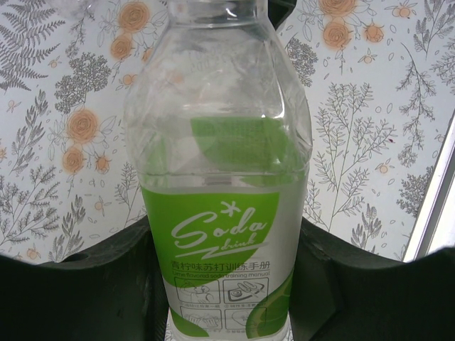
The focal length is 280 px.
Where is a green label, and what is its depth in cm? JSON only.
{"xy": [214, 230], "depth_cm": 8.1}
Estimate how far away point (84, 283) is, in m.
0.06
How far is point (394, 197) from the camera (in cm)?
27.9
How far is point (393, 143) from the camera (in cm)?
28.4
